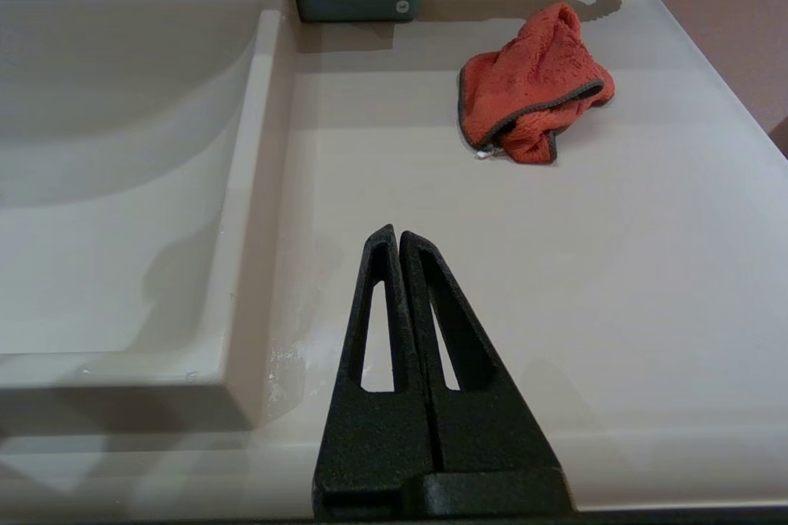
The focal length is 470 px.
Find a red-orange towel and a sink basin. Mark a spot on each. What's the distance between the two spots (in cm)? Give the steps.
Red-orange towel: at (535, 82), depth ≈ 33.6 cm
Sink basin: at (101, 106), depth ≈ 42.5 cm
Difference in the image plane ≈ 36.9 cm
Depth difference = 42.5 - 33.6 = 8.9 cm
Distance = √(difference in the image plane² + depth difference²) = √(36.9² + 8.9²) = 38.0 cm
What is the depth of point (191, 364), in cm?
19.4
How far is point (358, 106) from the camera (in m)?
0.379
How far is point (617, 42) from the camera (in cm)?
42.4
